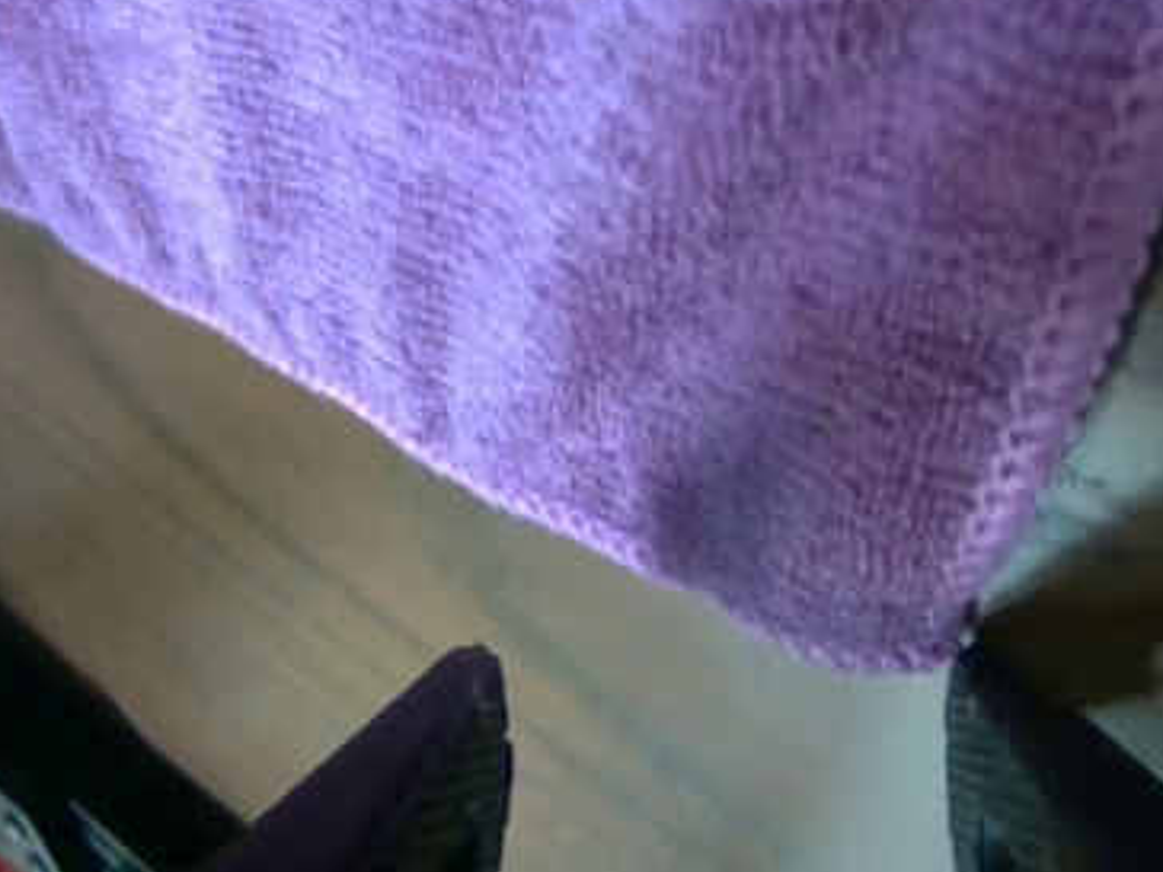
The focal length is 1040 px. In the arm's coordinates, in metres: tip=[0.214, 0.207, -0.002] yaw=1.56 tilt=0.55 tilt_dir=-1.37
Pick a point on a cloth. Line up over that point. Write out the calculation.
Cloth: at (624, 103)
Where the gripper would land: (776, 644)
Offset right in the image ~ -0.016 m
Offset up in the image ~ 0.052 m
Image right, in the arm's axes = (cos(yaw), sin(yaw)) = (cos(1.56), sin(1.56)) = (0.011, 1.000)
Image up, in the arm's axes = (-sin(yaw), cos(yaw)) = (-1.000, 0.011)
Move = offset right * image right + offset up * image up = -0.016 * (0.011, 1.000) + 0.052 * (-1.000, 0.011) = (-0.052, -0.015) m
Goal = tip + move = (0.214, 0.207) + (-0.052, -0.015) = (0.162, 0.192) m
Distance to move = sqrt((-0.052)**2 + (-0.015)**2) = 0.054 m
Lined up to begin with (within 0.02 m)? 0.054 >= 0.02, so no
